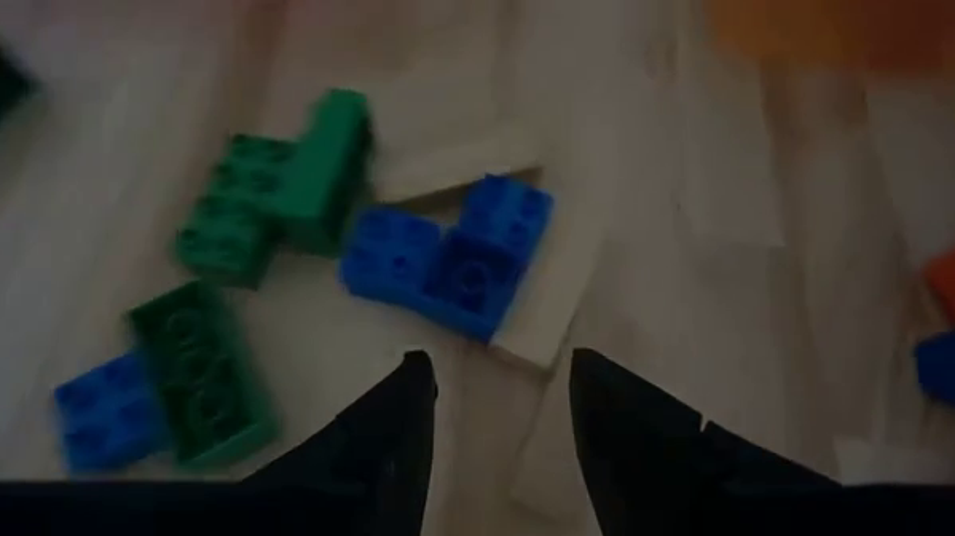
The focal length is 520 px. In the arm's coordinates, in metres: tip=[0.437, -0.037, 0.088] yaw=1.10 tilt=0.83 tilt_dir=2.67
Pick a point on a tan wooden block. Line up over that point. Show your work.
Tan wooden block: at (542, 311)
Spot straight below the gripper: (493, 457)
Error right in the picture ≈ 0.018 m
Error up in the picture ≈ 0.050 m
Picture right, in the arm's axes = (cos(yaw), sin(yaw)) = (cos(1.10), sin(1.10)) = (0.454, 0.891)
Picture up, in the arm's axes = (-sin(yaw), cos(yaw)) = (-0.891, 0.454)
Move = error right × picture right + error up × picture up = 0.018 × (0.454, 0.891) + 0.050 × (-0.891, 0.454) = (-0.036, 0.039) m
Target = tip + move = (0.437, -0.037) + (-0.036, 0.039) = (0.401, 0.002) m
Distance to move = √((-0.036)² + 0.039²) = 0.053 m
Lined up to begin with (within 0.02 m)? 0.053 ≥ 0.02, so no
